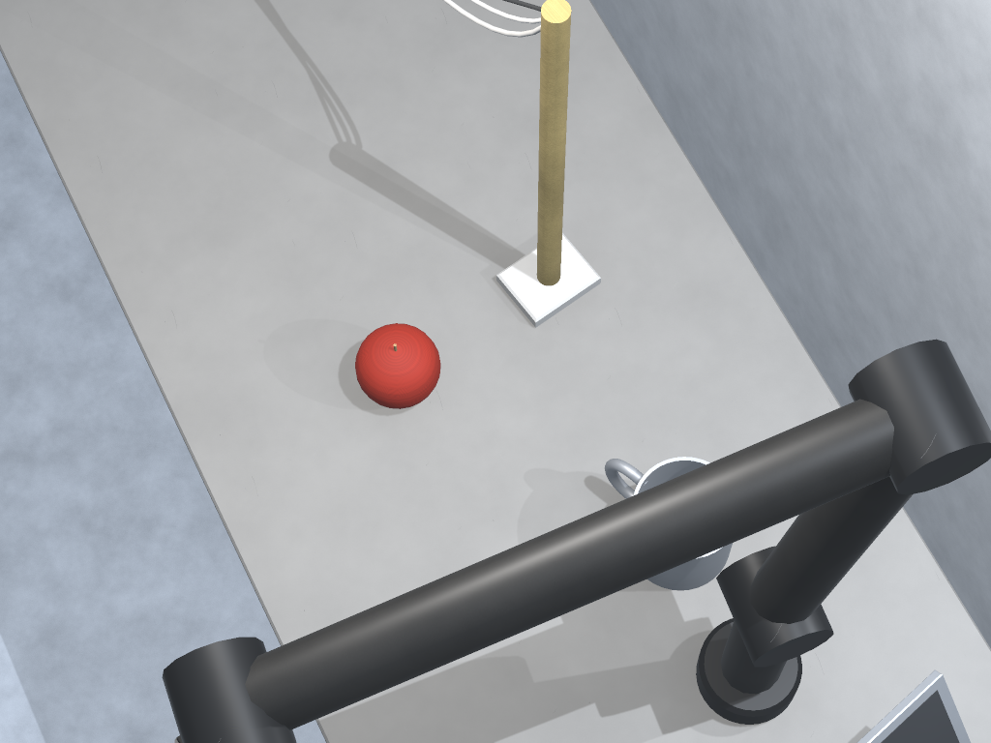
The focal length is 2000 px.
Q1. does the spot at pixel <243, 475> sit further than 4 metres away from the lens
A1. no

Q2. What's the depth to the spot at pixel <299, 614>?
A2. 1.64 metres

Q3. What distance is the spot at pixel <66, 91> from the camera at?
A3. 1.84 metres

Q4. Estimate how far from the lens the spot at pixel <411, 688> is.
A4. 1.62 metres

